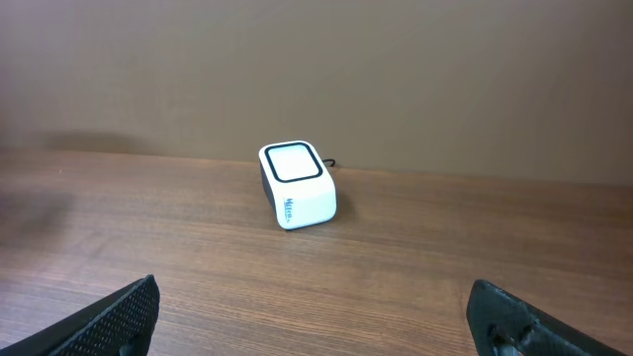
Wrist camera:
Distance from the end of the fingers to the white box-shaped scanner at (298,182), please.
Options: 0.181 m | 0.093 m | 0.687 m | 0.353 m
0.353 m

